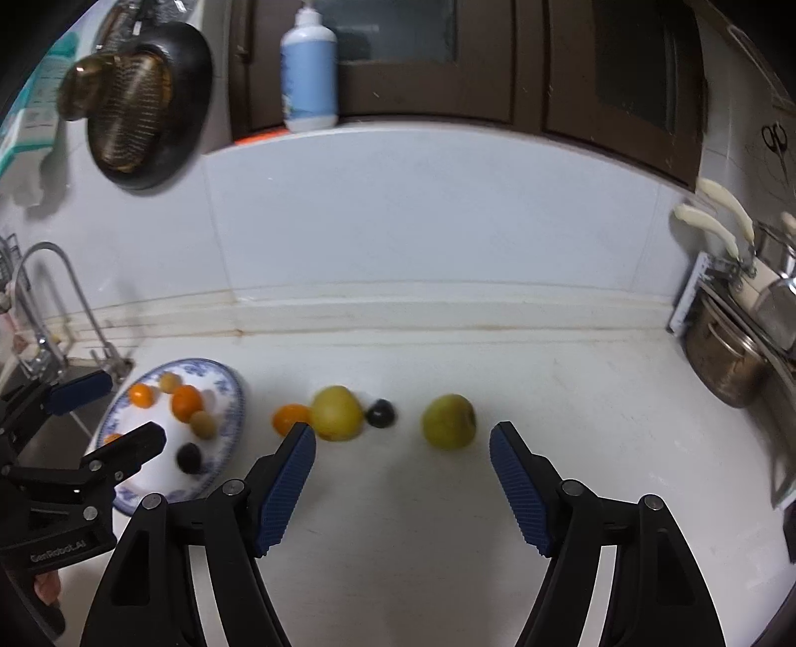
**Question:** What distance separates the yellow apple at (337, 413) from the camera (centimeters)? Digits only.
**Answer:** 24.5

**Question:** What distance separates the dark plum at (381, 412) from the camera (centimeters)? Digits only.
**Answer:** 27.0

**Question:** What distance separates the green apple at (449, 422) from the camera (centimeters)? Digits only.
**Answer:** 23.7

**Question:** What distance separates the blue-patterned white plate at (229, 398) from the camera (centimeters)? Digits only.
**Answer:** 28.7

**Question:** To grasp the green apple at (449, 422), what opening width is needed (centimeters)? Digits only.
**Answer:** 4.6

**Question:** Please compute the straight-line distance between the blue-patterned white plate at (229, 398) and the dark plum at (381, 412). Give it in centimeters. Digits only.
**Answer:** 16.7

